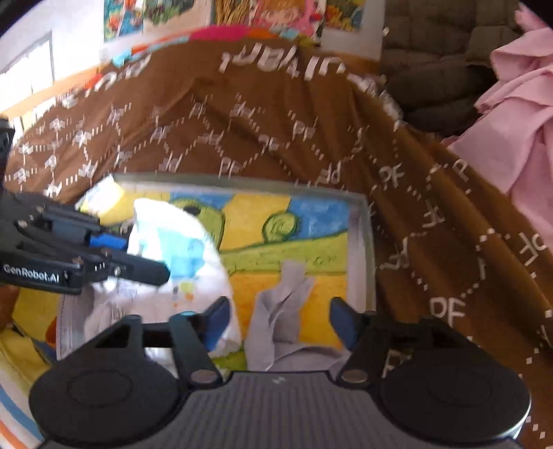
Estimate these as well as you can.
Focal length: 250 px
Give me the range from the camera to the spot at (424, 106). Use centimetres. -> 39.1
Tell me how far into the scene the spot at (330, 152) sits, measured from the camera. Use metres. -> 0.314
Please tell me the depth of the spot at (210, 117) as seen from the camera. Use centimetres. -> 35.6
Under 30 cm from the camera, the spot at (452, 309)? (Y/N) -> Y.
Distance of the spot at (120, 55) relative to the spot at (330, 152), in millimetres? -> 873
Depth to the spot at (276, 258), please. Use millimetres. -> 244
